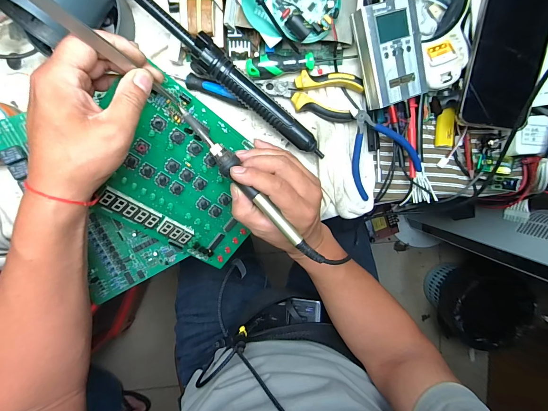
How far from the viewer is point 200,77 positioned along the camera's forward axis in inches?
13.78

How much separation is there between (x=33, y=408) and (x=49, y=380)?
0.084 feet

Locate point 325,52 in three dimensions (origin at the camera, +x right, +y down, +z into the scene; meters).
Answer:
(0.063, -0.186, 0.361)

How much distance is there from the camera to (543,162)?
37.4 cm

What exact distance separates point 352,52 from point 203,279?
0.419 m

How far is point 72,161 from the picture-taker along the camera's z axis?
215 millimetres

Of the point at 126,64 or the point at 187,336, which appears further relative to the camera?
the point at 187,336

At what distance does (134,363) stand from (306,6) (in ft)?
4.043

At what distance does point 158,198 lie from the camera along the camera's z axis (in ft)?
1.088

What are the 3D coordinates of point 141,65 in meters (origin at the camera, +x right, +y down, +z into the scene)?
(-0.111, -0.116, 0.245)

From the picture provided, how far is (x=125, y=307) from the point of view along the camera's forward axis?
3.092 feet

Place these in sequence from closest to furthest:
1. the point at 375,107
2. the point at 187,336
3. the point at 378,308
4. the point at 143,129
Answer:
the point at 143,129 < the point at 375,107 < the point at 378,308 < the point at 187,336

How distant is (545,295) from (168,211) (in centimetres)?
128.8

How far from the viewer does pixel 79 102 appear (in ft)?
0.692

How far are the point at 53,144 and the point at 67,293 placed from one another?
0.134 m

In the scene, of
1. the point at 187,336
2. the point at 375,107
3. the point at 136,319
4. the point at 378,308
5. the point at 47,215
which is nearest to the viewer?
the point at 47,215

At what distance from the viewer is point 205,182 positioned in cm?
34.1

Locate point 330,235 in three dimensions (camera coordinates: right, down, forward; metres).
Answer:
(0.072, 0.039, 0.377)

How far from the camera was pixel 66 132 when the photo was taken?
209 mm

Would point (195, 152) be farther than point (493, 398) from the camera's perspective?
No

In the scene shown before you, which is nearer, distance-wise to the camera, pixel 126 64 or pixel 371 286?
pixel 126 64

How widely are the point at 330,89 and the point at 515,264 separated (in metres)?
0.591

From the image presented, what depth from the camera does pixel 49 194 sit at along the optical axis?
0.724 feet
